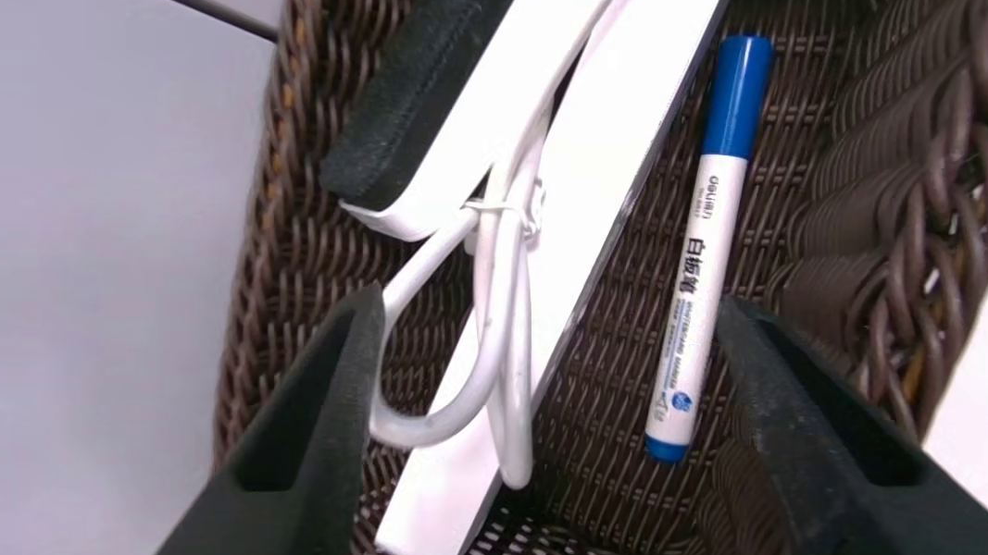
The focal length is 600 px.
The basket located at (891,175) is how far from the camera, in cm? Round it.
13 cm

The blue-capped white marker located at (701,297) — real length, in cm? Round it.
15 cm

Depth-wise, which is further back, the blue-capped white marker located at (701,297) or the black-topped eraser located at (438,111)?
the blue-capped white marker

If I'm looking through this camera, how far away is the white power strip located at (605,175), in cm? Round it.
18 cm

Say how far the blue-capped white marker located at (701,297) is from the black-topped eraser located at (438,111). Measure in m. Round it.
0.11 m

